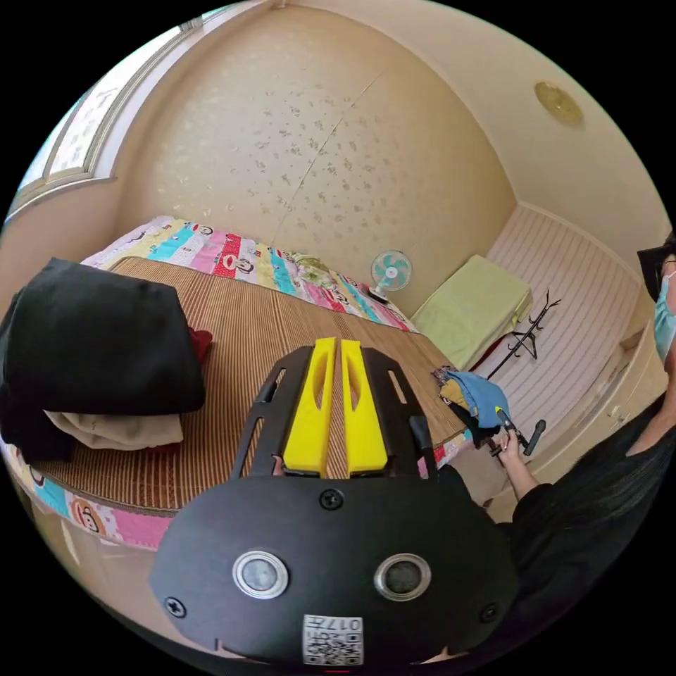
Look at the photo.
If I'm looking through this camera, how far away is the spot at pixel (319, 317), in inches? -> Approx. 38 inches
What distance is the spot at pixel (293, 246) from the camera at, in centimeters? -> Approx. 152 centimeters
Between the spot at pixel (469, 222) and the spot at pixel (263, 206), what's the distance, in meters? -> Approx. 2.36 meters
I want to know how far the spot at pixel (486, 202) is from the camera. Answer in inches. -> Approx. 69 inches
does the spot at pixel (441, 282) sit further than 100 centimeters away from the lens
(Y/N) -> Y
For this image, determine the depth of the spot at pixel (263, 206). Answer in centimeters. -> Approx. 121 centimeters
